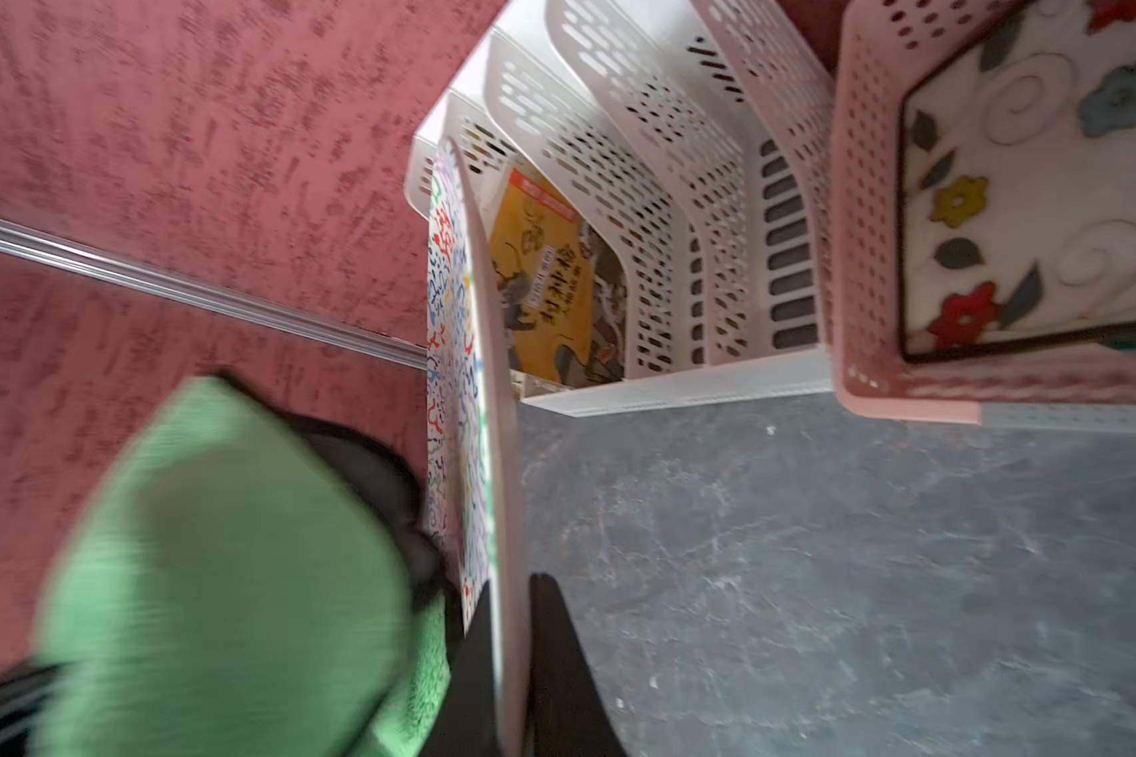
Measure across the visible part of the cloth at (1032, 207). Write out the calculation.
Physical size ~ 20.6 cm
Opposite edges: (1032, 1), (1032, 344)
Apparent size = 344 - 1 = 343 px
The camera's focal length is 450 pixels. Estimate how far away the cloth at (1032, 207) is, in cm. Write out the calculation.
Distance from the camera = focal length * physical size / apparent size = 450 * 20.6 / 343 = 27.0 cm
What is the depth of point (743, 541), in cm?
38.0
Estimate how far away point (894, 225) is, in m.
0.343
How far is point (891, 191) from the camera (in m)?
0.345
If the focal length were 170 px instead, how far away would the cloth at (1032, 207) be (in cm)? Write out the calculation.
Distance from the camera = focal length * physical size / apparent size = 170 * 20.6 / 343 = 10.2 cm
